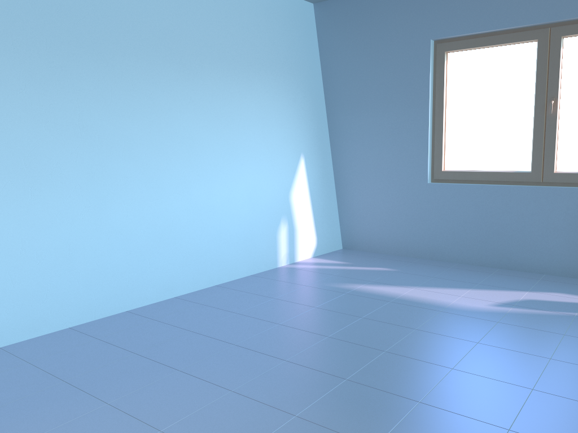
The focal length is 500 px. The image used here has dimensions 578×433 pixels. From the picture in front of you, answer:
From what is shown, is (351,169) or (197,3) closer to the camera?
(197,3)

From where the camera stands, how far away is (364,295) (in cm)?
359

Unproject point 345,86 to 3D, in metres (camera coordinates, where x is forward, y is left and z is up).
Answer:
(4.97, -0.56, 1.29)

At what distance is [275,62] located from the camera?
4.53m

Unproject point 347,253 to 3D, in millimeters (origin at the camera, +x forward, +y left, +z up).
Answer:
(4992, -583, -369)

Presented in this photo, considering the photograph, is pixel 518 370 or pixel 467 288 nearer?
pixel 518 370

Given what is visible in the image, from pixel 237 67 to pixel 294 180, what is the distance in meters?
1.13

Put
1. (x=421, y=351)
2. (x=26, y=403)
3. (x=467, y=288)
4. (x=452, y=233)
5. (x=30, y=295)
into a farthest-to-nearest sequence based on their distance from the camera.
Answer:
(x=452, y=233), (x=467, y=288), (x=30, y=295), (x=421, y=351), (x=26, y=403)

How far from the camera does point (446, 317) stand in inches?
122

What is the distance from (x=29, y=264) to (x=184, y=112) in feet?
4.92

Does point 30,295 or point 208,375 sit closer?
point 208,375

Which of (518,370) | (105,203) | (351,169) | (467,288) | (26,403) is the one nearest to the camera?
(26,403)

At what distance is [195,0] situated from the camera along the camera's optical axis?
3.81m

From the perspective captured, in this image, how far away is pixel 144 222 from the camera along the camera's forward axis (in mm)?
3384

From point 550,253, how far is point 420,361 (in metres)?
2.15

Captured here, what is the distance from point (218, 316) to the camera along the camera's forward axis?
126 inches

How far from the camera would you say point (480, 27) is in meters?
4.13

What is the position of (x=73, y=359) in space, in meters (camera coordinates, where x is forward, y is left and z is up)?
(2.58, 1.11, -0.74)

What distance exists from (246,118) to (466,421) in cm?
296

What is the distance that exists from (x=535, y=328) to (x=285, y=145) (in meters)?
2.58

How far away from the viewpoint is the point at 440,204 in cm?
452

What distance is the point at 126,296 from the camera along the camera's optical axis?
131 inches

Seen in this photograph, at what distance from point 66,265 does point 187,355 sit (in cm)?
100
